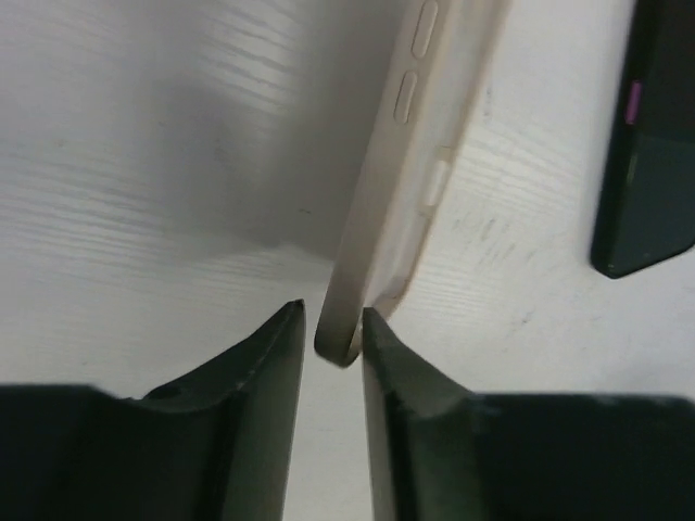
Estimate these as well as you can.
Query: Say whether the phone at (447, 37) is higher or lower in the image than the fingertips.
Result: higher
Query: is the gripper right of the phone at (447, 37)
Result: nope
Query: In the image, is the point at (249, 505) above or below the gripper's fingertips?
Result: below
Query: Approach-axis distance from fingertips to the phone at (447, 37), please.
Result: 0.038 m
